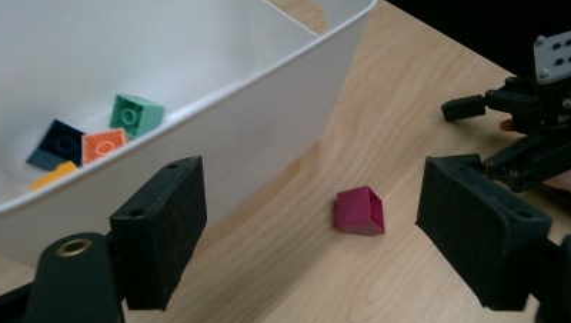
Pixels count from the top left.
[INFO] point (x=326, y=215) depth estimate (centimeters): 27
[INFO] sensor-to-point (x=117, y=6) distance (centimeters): 25
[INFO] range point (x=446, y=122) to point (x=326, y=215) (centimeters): 19
